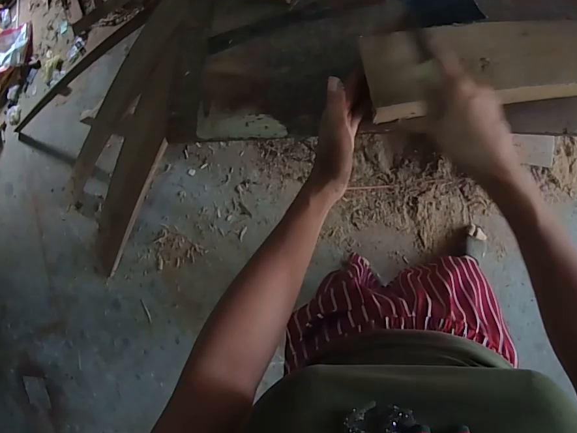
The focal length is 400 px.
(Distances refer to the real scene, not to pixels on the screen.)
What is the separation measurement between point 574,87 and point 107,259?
4.770ft

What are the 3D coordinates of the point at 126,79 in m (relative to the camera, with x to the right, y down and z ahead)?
(-0.443, -0.349, 0.956)

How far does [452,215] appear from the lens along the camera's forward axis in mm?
1239

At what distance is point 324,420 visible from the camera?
200mm

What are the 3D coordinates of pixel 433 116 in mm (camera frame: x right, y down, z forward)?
(129, -92, 340)

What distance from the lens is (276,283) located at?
37.1cm

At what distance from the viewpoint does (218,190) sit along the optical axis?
1.410 meters

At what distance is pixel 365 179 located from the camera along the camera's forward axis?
129.4 centimetres

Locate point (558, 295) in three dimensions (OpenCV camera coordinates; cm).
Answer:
(22.3, 6.8, 27.6)

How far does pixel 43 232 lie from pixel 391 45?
5.471 ft

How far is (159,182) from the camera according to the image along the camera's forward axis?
1454 millimetres

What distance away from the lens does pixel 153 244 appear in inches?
57.05

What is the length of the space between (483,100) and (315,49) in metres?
0.255

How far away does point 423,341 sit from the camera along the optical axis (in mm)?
378

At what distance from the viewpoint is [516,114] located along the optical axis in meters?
0.453
